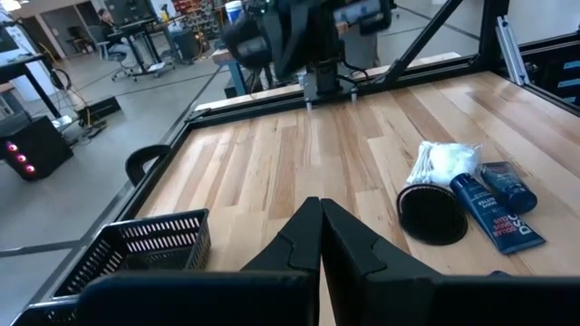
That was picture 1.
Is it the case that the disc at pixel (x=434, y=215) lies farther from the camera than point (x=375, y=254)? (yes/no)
yes
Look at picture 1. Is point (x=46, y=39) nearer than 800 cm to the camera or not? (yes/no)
yes
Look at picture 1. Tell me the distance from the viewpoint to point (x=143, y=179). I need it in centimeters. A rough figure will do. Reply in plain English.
The range from the camera to point (x=143, y=179) is 56 cm.
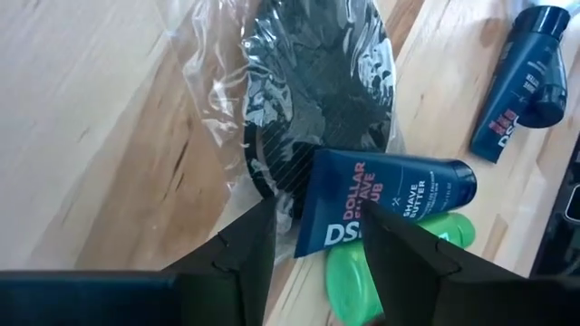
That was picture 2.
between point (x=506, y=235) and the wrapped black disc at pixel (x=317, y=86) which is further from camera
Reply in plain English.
Of point (x=506, y=235) and the wrapped black disc at pixel (x=317, y=86), the one with the larger depth is point (x=506, y=235).
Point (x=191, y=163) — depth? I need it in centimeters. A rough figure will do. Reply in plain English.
From where the picture was taken, point (x=191, y=163) is about 10 cm away.
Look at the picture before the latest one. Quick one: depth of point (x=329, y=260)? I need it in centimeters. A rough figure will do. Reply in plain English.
Point (x=329, y=260) appears at a camera distance of 9 cm.
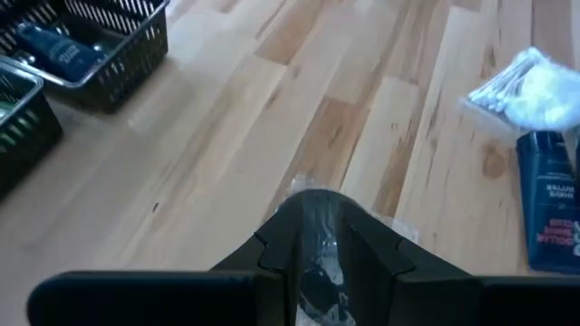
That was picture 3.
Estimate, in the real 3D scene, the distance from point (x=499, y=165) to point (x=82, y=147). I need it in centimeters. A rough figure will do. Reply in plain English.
Between point (x=499, y=165) and point (x=82, y=147), the distance is 34 cm.
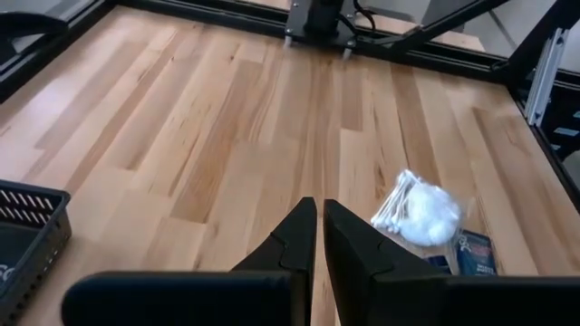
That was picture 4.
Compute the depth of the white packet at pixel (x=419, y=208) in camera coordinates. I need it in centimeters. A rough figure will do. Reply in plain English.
Measured from the camera, the white packet at pixel (x=419, y=208) is 32 cm away.
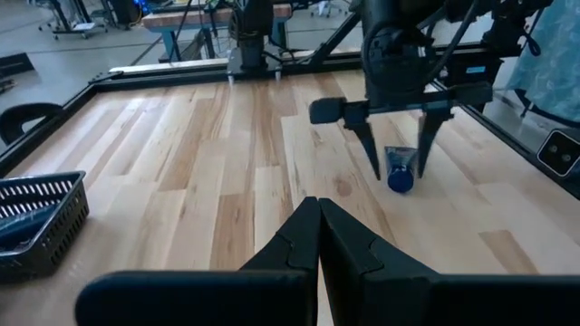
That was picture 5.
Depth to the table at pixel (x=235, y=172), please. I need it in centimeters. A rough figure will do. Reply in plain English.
The table at pixel (x=235, y=172) lies at roughly 40 cm from the camera.
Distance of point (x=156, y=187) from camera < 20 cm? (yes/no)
no
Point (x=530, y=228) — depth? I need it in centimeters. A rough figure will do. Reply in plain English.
From the viewpoint of this photo, point (x=530, y=228) is 30 cm away.
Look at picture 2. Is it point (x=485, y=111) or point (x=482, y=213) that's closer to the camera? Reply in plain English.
Comparing how far point (x=485, y=111) and point (x=482, y=213) are from the camera, the nearer is point (x=485, y=111).
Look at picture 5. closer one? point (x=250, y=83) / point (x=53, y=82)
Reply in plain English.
Depth-wise, of point (x=250, y=83) and point (x=53, y=82), the nearer is point (x=250, y=83).
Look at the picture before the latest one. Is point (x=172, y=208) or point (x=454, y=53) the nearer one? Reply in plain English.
Of point (x=454, y=53) and point (x=172, y=208), the one nearer the lens is point (x=172, y=208).
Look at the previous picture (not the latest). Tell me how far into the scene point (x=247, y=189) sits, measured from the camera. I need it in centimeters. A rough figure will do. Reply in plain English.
Point (x=247, y=189) lies at roughly 32 cm from the camera.
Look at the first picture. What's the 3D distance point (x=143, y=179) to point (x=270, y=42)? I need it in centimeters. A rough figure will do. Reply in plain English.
distance from point (x=143, y=179) to point (x=270, y=42) is roughly 39 cm
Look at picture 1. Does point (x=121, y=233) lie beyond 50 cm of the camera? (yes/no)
no
